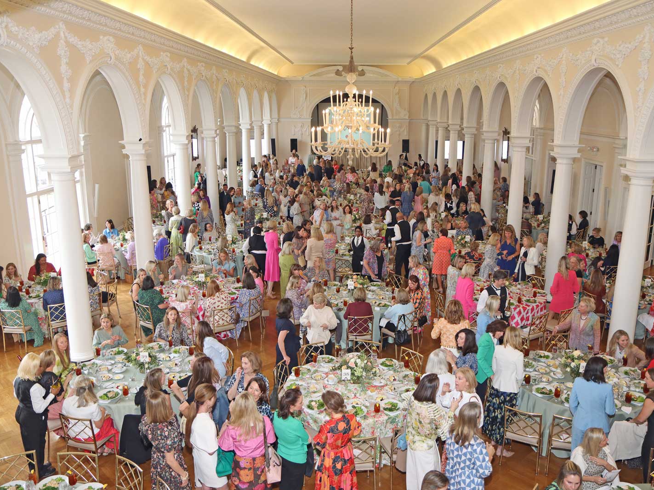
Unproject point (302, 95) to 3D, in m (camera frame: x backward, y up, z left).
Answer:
(-27.94, 7.66, 1.27)

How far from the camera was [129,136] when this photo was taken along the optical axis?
10.2m

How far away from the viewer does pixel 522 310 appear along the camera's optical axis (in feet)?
28.7

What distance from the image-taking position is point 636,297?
8.36m

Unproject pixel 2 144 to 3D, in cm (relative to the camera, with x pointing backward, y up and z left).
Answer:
(-1090, 199, 645)

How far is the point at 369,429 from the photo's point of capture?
5.61 meters

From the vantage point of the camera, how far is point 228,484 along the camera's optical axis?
17.9 ft

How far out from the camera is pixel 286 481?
501cm

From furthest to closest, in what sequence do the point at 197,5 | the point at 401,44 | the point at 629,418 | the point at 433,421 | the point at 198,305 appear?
the point at 401,44
the point at 197,5
the point at 198,305
the point at 629,418
the point at 433,421

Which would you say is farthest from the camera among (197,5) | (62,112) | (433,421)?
(197,5)

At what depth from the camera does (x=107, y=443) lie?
6.18 meters

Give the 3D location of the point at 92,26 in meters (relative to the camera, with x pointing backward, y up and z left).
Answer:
(-8.25, 3.29, 3.53)

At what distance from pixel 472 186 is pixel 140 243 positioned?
1057 centimetres

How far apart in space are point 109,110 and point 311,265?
9064 mm

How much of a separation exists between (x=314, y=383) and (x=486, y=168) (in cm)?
1134

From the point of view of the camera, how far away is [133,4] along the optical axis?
967 centimetres

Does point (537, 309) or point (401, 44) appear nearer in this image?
point (537, 309)

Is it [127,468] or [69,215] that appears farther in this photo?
[69,215]

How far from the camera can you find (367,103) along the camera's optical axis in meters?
30.9

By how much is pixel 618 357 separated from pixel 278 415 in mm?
4661

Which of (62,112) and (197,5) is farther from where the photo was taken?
(197,5)

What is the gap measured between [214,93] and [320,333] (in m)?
9.87

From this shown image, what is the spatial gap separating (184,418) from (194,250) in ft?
21.0
